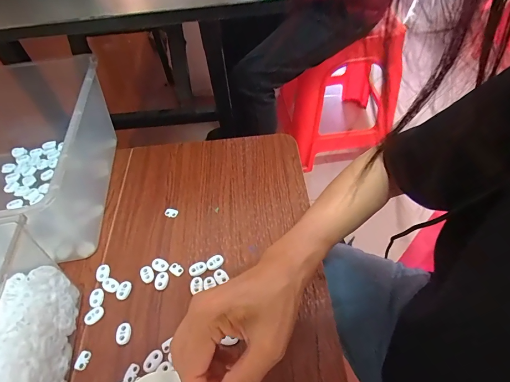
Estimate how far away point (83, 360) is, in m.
0.343
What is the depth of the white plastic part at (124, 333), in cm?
35.8
